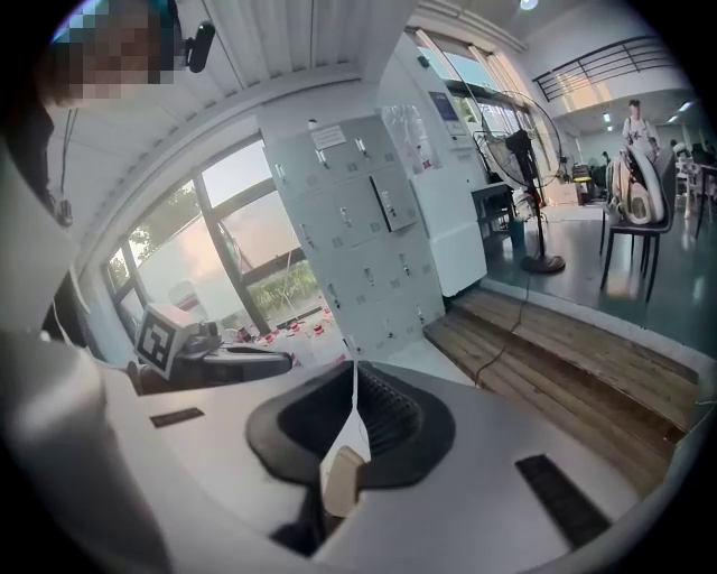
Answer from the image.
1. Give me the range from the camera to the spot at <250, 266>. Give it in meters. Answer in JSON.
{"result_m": 1.9}
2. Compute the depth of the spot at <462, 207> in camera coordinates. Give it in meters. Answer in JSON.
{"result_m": 1.2}
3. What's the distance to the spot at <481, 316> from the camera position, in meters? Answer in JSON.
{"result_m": 1.1}
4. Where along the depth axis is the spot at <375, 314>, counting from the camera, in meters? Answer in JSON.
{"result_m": 1.3}
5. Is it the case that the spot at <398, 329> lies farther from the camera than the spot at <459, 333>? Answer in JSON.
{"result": true}
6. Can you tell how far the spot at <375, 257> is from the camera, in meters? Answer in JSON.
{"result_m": 1.2}
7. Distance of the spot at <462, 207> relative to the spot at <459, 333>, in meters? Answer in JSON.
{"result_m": 1.0}
